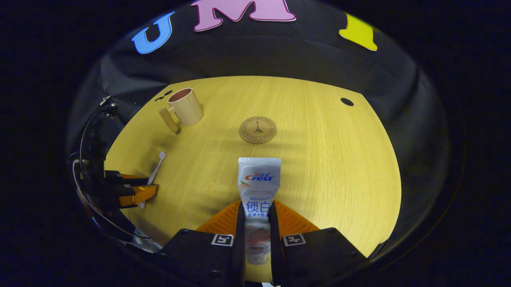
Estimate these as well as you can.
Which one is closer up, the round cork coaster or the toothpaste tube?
toothpaste tube
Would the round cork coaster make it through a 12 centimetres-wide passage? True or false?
true
